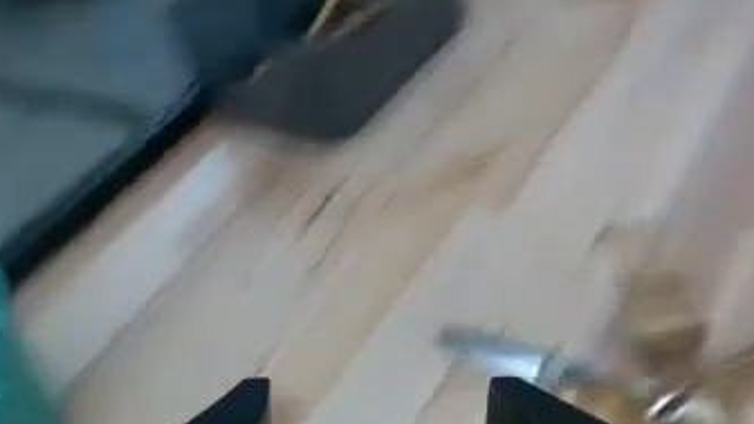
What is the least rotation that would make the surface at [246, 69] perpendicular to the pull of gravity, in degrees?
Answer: 90 deg.
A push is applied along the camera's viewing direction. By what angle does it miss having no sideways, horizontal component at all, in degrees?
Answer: 50 deg.
